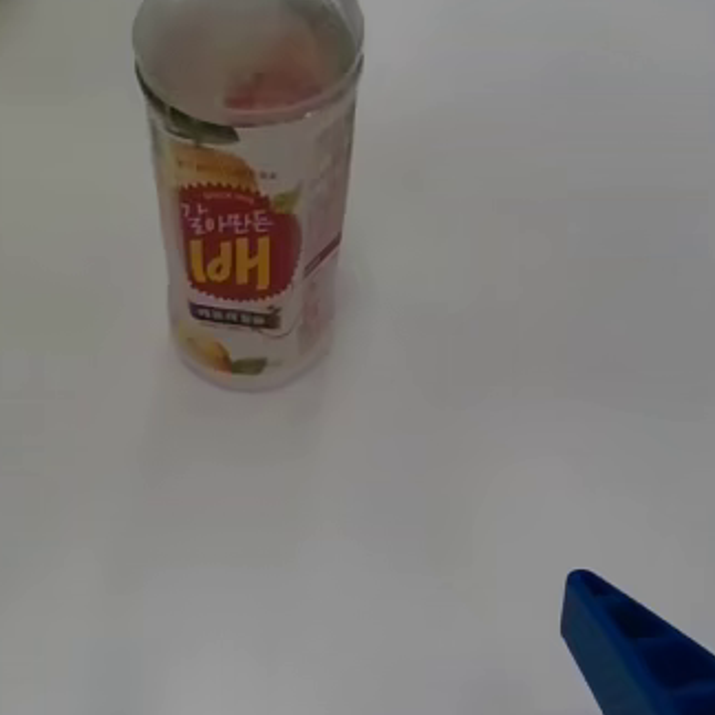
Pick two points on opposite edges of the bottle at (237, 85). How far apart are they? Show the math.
Actual size ≈ 6.1 cm
Endpoints: (147, 97), (359, 69)
Apparent size = √((359 - 147)² + (97 - 69)²) = 214 px
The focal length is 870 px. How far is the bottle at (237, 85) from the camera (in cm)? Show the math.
Depth = focal length × actual size / apparent size = 870 × 6.1 / 214 = 24.8 cm
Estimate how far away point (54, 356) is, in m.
0.368
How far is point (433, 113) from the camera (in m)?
0.448
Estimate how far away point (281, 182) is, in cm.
25.9
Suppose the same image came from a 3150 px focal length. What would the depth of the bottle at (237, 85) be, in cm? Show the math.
Depth = focal length × actual size / apparent size = 3150 × 6.1 / 214 = 89.8 cm
